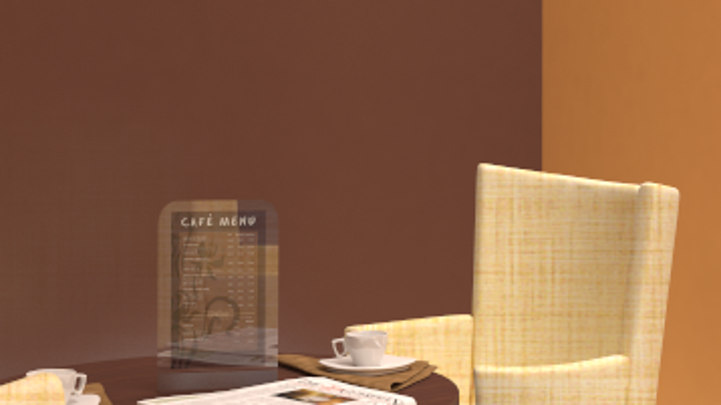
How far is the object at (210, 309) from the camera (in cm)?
317.8
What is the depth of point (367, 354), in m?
3.296
